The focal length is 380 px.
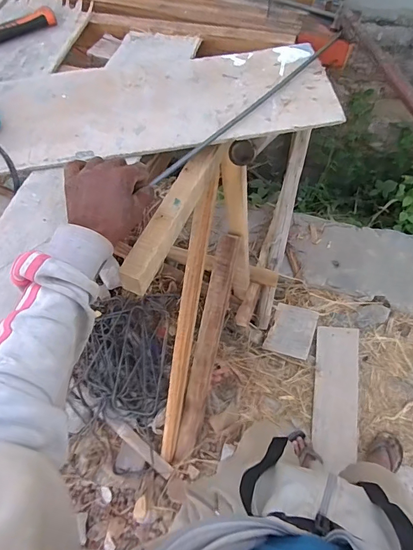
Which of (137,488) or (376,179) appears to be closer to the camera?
(137,488)

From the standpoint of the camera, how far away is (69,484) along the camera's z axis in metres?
1.300

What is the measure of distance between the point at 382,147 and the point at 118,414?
1836 mm

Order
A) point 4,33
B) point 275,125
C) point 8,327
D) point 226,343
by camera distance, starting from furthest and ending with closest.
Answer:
point 226,343, point 4,33, point 275,125, point 8,327

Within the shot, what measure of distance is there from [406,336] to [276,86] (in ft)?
4.035

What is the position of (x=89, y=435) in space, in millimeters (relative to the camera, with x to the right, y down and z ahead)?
(-414, 569, 1349)

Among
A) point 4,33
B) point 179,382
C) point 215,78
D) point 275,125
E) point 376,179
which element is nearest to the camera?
point 275,125

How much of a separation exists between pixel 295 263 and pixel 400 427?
70.0cm

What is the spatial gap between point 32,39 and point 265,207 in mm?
1178

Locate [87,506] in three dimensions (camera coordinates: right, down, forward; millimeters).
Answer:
(-400, 778, 1282)

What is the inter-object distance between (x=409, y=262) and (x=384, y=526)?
52.54 inches

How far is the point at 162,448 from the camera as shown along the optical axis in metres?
1.276

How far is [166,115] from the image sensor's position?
0.598 meters

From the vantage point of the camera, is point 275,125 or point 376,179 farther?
point 376,179

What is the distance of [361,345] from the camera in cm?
149.2

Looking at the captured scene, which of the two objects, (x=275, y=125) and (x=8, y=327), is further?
(x=275, y=125)

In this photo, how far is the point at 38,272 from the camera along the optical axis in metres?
0.391

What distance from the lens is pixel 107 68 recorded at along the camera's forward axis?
66.3 centimetres

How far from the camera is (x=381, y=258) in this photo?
62.39 inches

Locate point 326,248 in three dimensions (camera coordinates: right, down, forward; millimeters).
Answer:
(513, -112, 1629)

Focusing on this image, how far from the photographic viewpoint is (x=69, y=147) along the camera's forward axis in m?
0.580

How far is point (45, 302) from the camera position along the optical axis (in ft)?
1.303

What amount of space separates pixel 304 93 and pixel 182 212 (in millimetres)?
273
